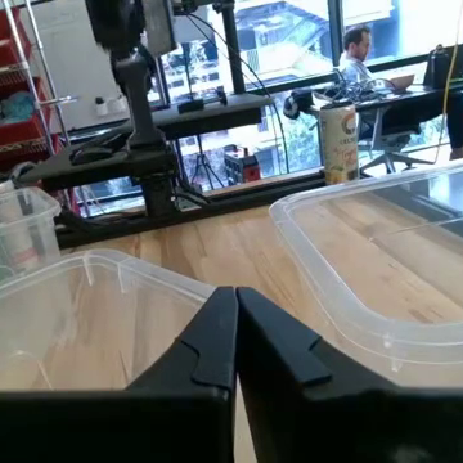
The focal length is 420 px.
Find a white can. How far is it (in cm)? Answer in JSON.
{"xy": [338, 117], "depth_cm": 67.6}
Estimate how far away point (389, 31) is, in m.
3.527
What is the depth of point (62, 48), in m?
2.780
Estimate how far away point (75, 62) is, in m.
2.812
